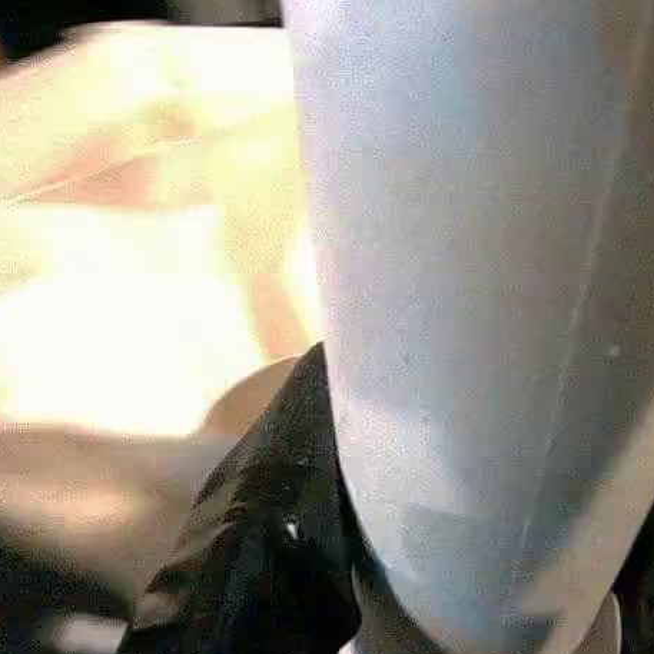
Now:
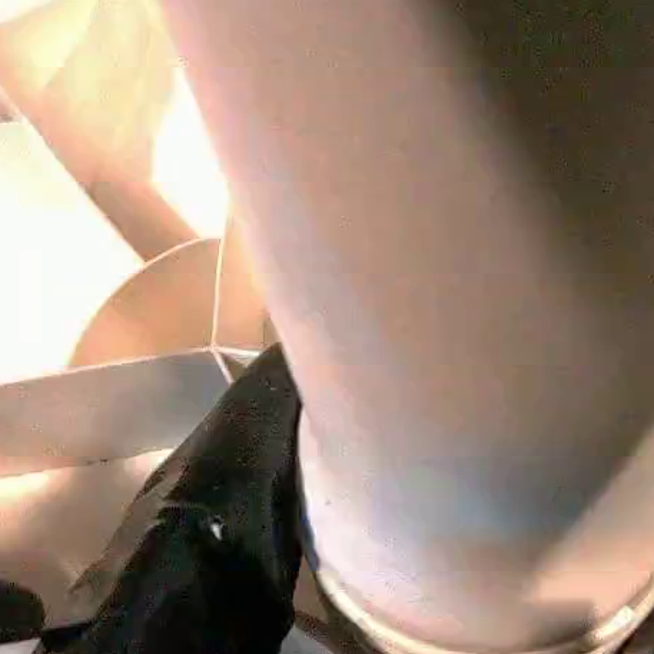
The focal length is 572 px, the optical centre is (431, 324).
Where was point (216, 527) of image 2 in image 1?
on the gripper
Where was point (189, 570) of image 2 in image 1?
on the gripper
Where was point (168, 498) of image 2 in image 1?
on the gripper
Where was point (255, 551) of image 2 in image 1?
on the gripper
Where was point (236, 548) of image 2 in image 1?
on the gripper
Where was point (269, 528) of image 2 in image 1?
on the gripper
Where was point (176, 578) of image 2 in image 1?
on the gripper
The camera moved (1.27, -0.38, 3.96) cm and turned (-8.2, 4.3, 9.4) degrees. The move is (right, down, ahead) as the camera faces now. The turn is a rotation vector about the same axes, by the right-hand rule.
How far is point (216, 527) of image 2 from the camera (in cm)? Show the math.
In image 1: it moves with the camera, so can't triangulate
Estimated depth ≈ 6.5 cm
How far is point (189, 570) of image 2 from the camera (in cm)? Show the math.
In image 1: it moves with the camera, so can't triangulate
Estimated depth ≈ 6.2 cm
